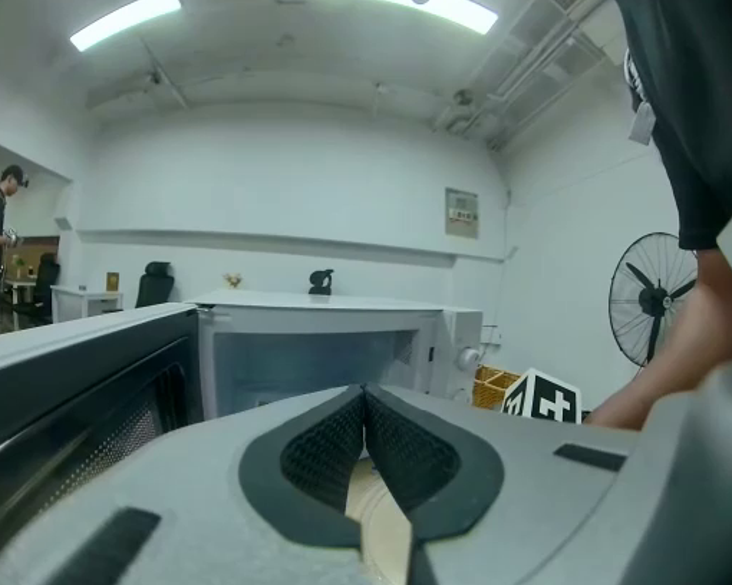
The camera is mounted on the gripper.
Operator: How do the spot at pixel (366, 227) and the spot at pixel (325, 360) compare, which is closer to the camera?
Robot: The spot at pixel (325, 360)
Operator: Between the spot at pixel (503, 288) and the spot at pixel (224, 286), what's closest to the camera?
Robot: The spot at pixel (224, 286)
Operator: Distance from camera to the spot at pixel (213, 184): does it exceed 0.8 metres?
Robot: Yes
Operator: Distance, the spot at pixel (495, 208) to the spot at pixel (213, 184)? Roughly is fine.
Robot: 3.3 metres
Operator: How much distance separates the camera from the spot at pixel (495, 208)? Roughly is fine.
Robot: 2.4 metres
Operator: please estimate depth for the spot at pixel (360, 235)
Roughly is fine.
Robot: 2.1 metres
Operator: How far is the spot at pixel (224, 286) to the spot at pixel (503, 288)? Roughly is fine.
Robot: 3.1 metres
